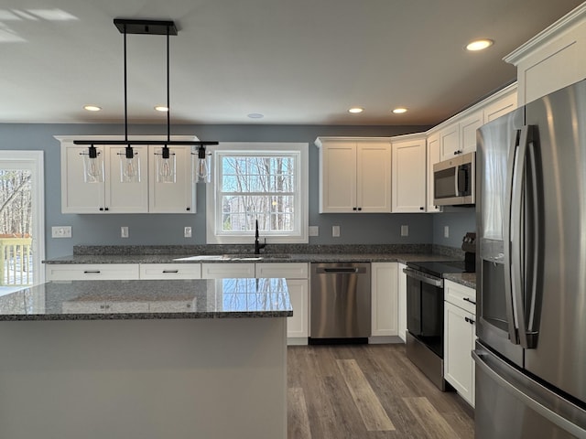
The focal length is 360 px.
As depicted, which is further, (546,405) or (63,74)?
(63,74)

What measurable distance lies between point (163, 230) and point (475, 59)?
11.7 ft

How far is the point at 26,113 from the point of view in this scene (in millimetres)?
3771

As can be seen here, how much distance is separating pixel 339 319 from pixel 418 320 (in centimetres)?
85

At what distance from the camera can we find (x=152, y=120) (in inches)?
160

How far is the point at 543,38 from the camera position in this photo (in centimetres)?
157

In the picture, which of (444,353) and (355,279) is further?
(355,279)

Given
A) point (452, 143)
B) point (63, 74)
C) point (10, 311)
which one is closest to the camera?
point (10, 311)

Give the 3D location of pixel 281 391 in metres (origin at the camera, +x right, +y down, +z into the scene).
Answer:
(-0.06, 0.89, 1.83)

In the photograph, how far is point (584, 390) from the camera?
47.9 inches

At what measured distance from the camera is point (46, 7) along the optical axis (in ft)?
6.03

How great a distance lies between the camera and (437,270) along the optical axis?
2939mm

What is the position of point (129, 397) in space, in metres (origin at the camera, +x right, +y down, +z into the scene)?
(-0.82, 0.90, 1.79)

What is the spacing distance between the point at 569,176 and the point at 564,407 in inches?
33.0

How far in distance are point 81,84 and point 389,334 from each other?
12.3 ft

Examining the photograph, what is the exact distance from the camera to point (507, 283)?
1531 millimetres

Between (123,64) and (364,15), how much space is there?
1.73m

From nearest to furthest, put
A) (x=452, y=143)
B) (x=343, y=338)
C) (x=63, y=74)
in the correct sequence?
(x=63, y=74) < (x=452, y=143) < (x=343, y=338)

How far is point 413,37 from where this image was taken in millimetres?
2148

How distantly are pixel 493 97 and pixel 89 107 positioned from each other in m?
3.63

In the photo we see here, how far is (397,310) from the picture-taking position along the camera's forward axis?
3779 millimetres

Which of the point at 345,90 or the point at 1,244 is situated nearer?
the point at 345,90

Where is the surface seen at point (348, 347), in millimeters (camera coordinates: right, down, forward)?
(591, 1363, 3789)
